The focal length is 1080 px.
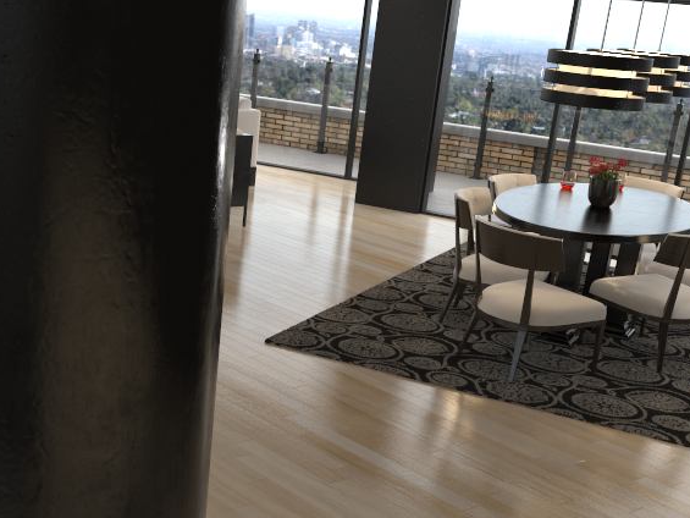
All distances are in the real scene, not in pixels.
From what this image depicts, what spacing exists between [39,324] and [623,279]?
5832mm

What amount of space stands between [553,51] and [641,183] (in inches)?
98.5

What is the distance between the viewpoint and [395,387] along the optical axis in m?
5.55

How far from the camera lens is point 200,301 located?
46.3 inches

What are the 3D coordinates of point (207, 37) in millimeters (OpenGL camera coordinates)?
(-137, 216, -1091)

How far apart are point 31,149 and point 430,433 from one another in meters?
4.16

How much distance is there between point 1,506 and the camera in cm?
106

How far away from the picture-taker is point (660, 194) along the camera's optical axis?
25.3 feet

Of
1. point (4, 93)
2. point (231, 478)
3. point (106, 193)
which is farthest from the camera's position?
point (231, 478)

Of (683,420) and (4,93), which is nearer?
(4,93)

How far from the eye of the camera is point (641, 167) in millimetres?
9653

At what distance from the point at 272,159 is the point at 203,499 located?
444 inches

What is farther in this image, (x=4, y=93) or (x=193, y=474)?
(x=193, y=474)

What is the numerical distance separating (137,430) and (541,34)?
916 centimetres

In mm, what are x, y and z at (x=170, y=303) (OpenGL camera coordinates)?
(-183, -46, -1127)

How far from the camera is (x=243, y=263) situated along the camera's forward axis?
7821mm

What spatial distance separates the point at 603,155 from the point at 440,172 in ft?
4.87

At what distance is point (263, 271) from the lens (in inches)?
301

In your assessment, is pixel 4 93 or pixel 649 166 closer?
pixel 4 93

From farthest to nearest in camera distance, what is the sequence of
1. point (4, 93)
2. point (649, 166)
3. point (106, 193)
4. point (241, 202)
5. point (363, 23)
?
point (363, 23) > point (649, 166) > point (241, 202) > point (106, 193) > point (4, 93)

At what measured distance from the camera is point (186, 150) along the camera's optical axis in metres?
1.10

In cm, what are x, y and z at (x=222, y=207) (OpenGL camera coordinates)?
(-13, 6, -119)

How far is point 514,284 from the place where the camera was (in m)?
6.15
